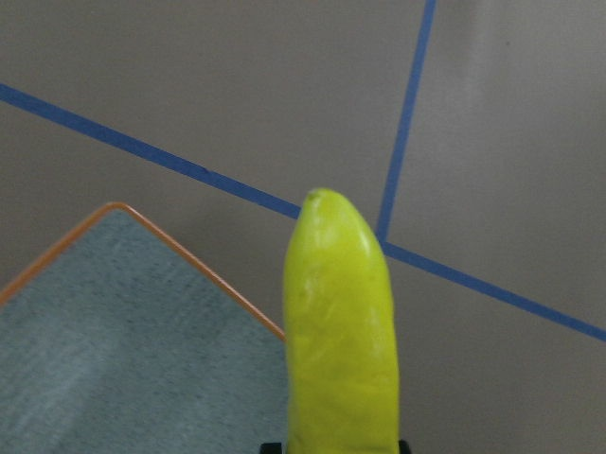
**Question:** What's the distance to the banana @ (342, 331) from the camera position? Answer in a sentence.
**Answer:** The banana @ (342, 331) sits 13.7 centimetres from the camera.

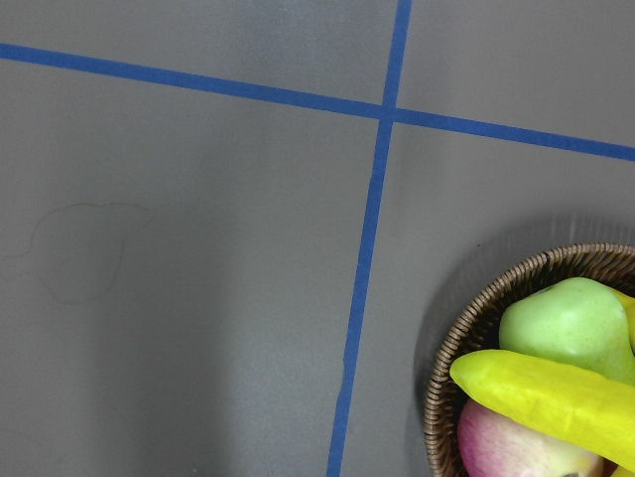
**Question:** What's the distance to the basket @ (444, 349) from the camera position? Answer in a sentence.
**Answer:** The basket @ (444, 349) sits 29.6 centimetres from the camera.

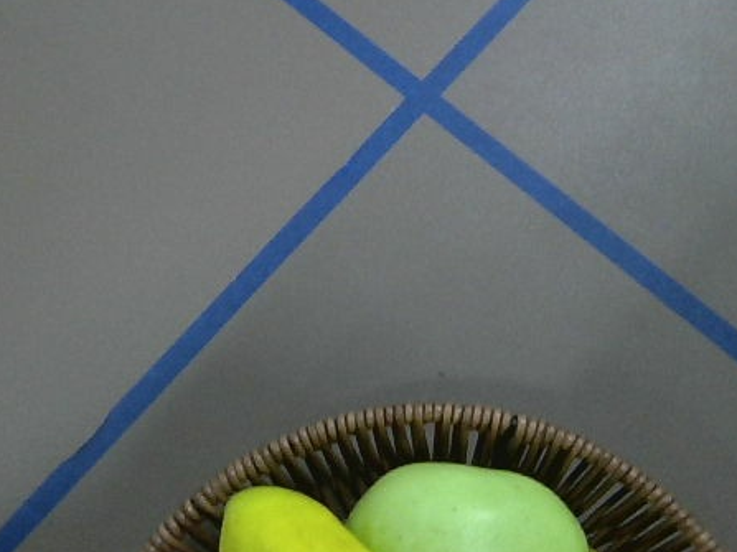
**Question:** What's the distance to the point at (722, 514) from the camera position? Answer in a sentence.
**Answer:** The point at (722, 514) sits 28.2 centimetres from the camera.

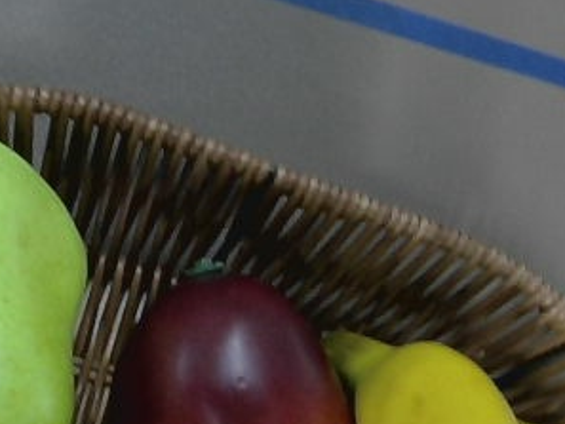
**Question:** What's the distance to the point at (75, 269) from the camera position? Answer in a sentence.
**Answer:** The point at (75, 269) sits 20.9 centimetres from the camera.

